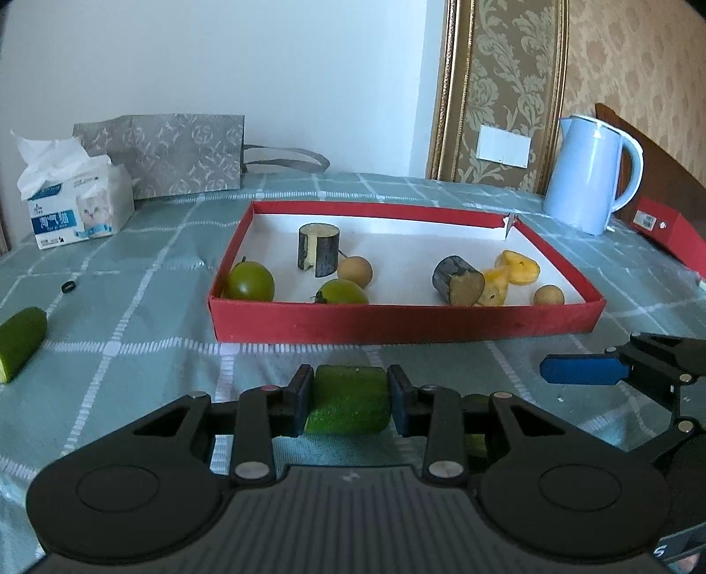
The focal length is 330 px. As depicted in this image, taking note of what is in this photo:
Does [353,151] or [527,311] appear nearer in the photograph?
[527,311]

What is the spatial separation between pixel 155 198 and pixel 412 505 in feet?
1.754

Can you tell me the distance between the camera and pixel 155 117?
1.235 feet

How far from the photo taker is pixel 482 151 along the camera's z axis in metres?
0.739

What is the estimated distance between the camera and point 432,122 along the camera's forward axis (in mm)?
683

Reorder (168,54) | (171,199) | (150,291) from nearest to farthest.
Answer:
(150,291), (171,199), (168,54)

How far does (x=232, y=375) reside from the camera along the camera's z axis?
0.590ft

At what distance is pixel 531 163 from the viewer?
0.784 metres

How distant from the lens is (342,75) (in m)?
0.663

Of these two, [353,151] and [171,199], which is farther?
[353,151]

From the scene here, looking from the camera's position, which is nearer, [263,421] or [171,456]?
[171,456]

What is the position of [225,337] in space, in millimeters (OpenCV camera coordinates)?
(-79, 27, 199)

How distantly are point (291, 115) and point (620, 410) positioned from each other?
80.2 centimetres

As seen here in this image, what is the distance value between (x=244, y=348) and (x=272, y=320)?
0.028 meters

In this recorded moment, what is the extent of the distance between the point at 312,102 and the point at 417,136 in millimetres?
275

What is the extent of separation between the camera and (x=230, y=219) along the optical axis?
378 mm

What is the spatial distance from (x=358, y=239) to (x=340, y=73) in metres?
0.563

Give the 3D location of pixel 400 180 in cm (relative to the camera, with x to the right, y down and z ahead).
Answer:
(9.9, -22.3, 62.0)

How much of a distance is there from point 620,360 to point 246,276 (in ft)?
0.788

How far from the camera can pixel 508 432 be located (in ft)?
0.234

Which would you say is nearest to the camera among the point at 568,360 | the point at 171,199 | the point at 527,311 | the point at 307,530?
the point at 307,530

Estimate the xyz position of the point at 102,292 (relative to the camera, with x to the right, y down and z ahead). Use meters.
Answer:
(-0.218, -0.002, 0.230)

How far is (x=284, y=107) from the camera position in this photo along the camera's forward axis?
2.221 ft
